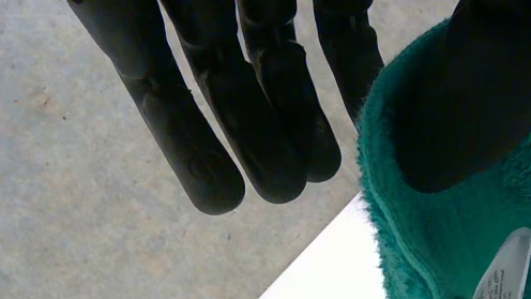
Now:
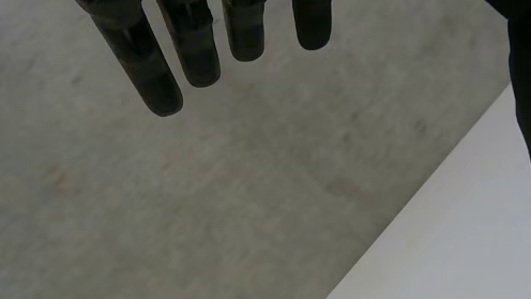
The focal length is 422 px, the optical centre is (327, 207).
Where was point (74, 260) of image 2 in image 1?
[61, 189]
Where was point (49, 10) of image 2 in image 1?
out of view
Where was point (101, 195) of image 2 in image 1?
[88, 123]
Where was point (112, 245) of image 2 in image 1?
[100, 175]
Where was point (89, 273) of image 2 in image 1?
[76, 202]
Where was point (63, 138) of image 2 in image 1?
[47, 60]
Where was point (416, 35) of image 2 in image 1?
out of view
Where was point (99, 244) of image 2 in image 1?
[86, 174]
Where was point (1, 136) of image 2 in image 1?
out of view
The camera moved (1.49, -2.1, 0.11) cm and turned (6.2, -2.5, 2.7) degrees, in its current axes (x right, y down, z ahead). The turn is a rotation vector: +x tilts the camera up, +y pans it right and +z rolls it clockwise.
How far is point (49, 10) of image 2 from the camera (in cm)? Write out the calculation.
Same point in image 1: out of view, so can't triangulate
Depth by eye ≈ 58.4 cm
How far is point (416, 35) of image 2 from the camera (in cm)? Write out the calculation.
Same point in image 1: out of view, so can't triangulate
Depth by eye ≈ 74.4 cm
